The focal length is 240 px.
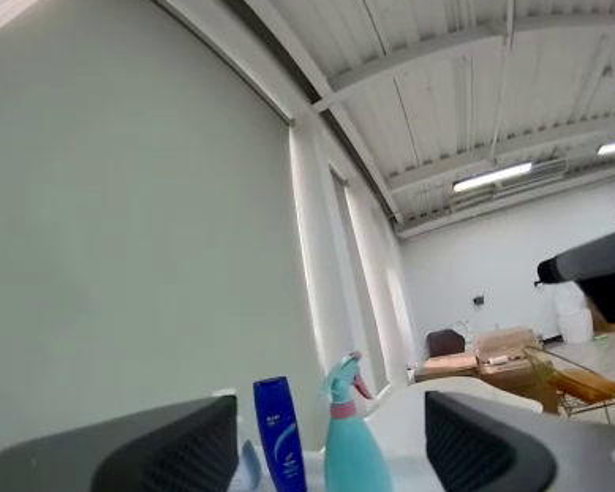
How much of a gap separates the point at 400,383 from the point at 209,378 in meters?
1.710

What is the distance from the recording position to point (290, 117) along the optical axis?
1720mm

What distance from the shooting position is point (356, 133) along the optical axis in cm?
207.2

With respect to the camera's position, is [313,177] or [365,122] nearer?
[313,177]

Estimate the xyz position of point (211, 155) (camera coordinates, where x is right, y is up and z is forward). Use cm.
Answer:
(-38.2, 36.2, 91.7)

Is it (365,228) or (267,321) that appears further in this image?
(365,228)

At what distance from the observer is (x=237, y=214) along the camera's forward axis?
95.5cm

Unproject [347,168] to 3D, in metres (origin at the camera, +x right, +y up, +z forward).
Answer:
(0.382, 0.778, 2.340)

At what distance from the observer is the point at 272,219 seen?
1.177 m

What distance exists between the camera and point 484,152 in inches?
96.19

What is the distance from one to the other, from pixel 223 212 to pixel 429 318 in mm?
3761

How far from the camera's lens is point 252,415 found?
2.108ft

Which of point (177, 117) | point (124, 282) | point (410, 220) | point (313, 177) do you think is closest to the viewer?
point (124, 282)

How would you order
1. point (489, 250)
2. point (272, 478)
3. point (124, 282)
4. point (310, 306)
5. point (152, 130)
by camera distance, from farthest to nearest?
1. point (489, 250)
2. point (310, 306)
3. point (152, 130)
4. point (124, 282)
5. point (272, 478)

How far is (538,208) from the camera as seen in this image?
2960 mm

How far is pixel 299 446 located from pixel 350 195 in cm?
236.9

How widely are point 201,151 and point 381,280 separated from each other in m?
1.730

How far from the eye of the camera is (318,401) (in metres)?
0.963

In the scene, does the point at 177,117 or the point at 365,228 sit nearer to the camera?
the point at 177,117

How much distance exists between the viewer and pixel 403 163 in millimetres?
2820

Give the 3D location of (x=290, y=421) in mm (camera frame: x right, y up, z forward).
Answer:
(-28, -237, 272)

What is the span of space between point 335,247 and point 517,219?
378.4 cm

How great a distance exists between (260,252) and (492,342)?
6.632ft
